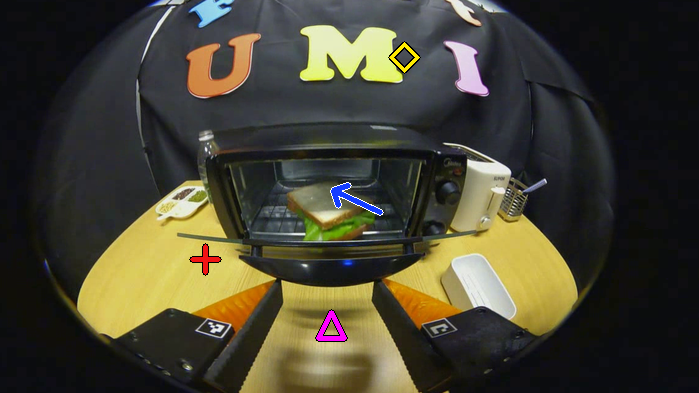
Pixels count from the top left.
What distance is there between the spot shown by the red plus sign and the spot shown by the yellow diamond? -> 31 in
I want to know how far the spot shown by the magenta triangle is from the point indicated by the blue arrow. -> 9 in
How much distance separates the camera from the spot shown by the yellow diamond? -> 18 in
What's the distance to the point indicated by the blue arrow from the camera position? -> 12 in
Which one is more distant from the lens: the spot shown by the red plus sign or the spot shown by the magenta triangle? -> the spot shown by the red plus sign
